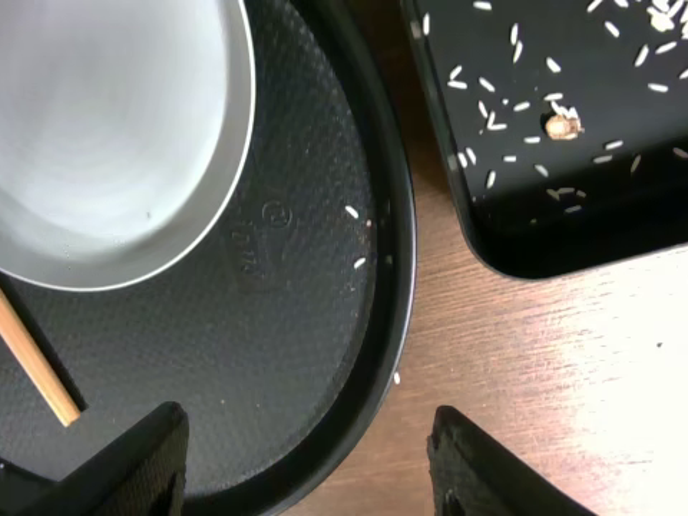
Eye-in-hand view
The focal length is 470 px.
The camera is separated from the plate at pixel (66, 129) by 0.207 meters.
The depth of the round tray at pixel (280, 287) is 0.222 meters.
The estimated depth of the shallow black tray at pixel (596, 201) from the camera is 0.198 meters.
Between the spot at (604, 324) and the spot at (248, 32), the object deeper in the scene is the spot at (604, 324).
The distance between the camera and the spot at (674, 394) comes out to 0.226 meters.
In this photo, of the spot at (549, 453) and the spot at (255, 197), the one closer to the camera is the spot at (255, 197).
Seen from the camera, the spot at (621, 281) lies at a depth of 0.212 meters.
